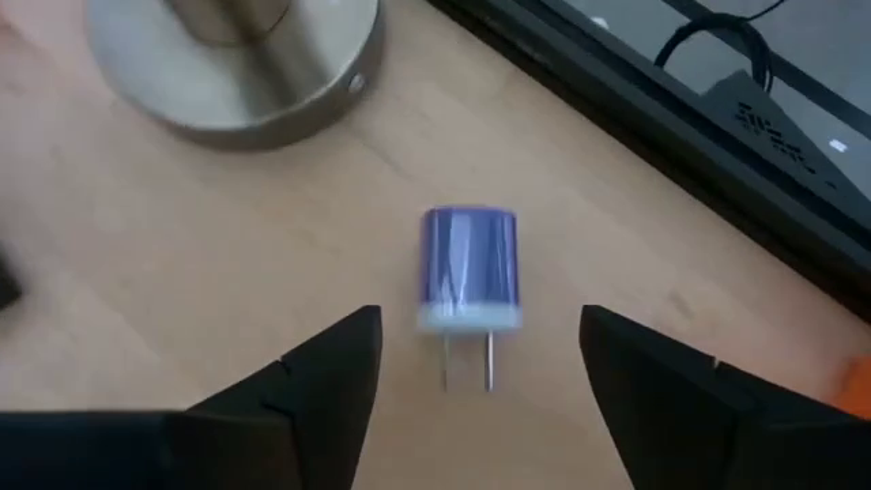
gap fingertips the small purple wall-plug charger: 0.7 inches
